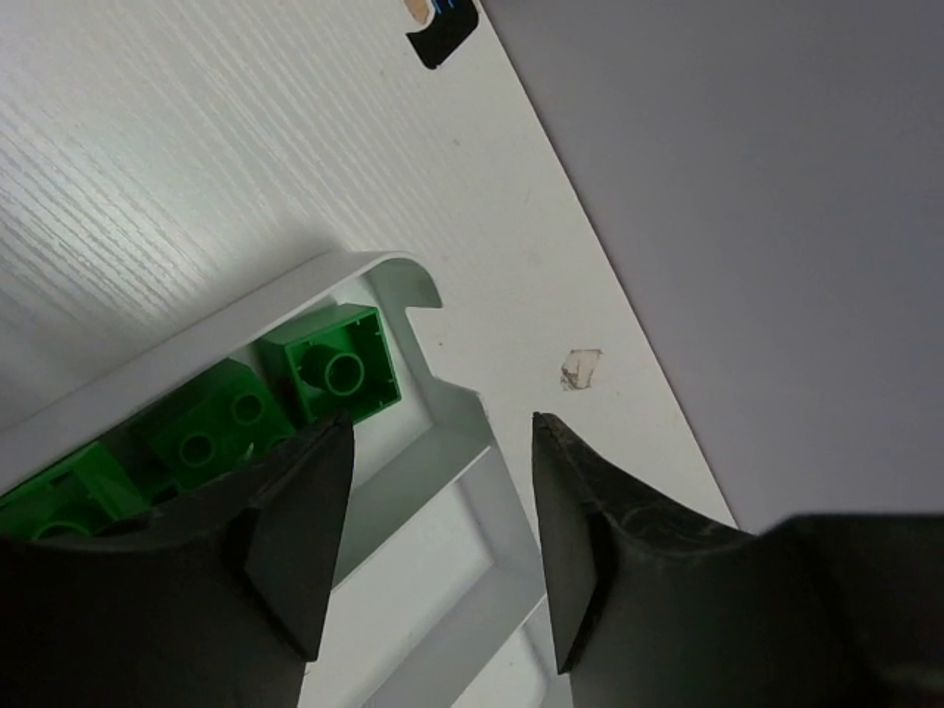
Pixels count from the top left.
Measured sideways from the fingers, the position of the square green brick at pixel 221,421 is 58 mm left.
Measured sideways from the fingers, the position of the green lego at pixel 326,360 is 33 mm left.
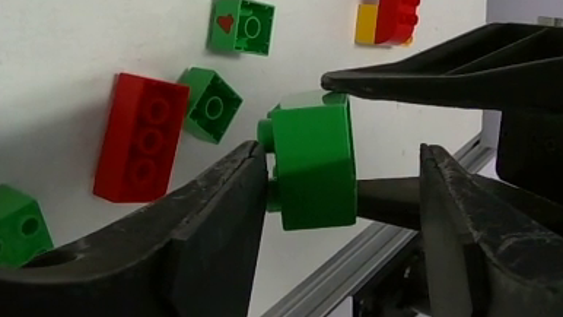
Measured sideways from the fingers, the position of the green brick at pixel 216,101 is 80 mm left.
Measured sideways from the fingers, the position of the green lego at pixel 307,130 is 9 mm left.
